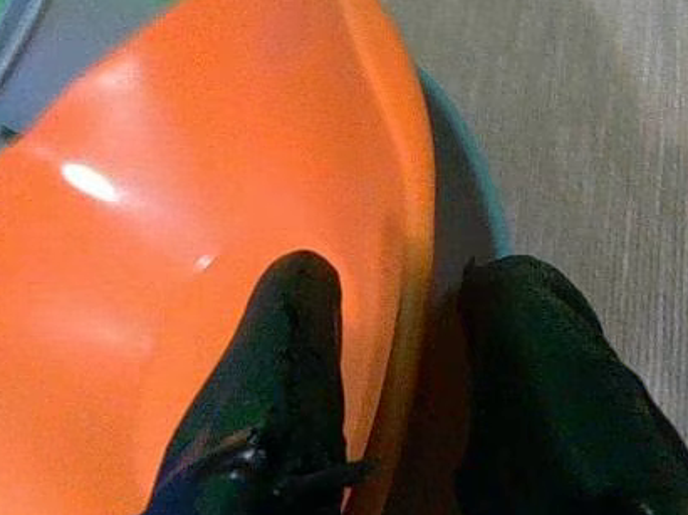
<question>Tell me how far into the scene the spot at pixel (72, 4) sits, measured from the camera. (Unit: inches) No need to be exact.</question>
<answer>Around 9 in</answer>
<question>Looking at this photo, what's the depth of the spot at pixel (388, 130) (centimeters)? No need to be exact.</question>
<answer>Around 9 cm</answer>
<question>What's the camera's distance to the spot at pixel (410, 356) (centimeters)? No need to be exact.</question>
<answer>Around 8 cm</answer>
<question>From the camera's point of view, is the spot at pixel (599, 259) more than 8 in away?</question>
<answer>No</answer>
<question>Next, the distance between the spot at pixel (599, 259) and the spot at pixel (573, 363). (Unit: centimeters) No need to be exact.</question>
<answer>Around 9 cm</answer>
